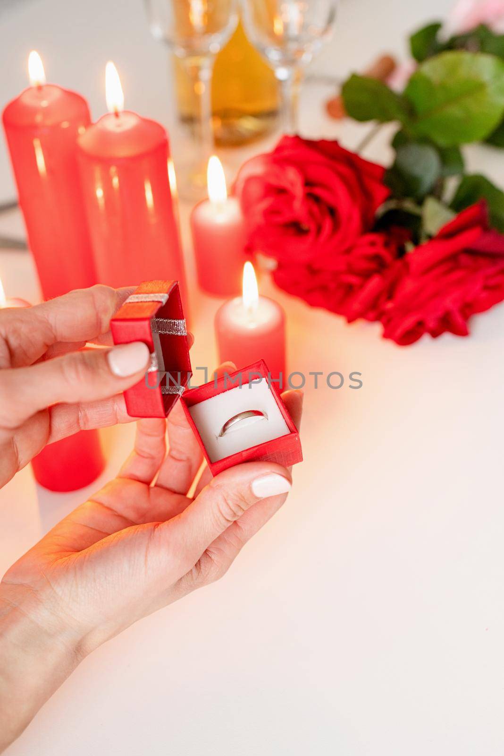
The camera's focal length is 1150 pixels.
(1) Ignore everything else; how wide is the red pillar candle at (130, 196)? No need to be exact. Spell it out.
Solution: Four centimetres
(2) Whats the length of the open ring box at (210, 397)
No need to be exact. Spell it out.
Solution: Eleven centimetres
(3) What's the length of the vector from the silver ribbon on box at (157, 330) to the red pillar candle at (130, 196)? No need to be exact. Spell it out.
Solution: Ten centimetres
